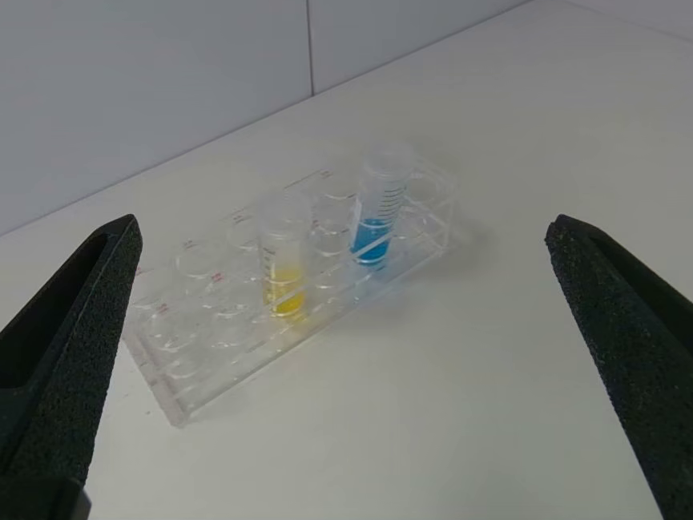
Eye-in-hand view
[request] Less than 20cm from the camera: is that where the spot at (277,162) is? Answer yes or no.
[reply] no
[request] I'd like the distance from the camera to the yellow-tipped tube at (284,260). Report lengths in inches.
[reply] 12.7
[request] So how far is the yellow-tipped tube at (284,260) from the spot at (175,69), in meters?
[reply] 0.251
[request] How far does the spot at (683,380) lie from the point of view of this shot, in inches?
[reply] 3.1
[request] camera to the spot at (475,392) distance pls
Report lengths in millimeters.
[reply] 347
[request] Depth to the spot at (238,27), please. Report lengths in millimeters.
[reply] 475
